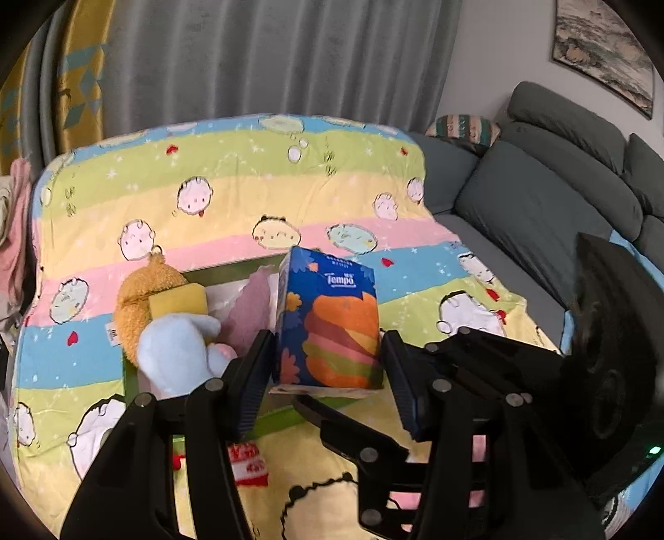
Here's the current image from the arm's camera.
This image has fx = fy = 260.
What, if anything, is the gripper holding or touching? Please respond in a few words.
A blue and orange Tempo pack
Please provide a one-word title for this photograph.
Robotics
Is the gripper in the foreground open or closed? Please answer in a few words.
Partly open
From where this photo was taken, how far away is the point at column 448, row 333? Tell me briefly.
About 36.9cm from the camera.
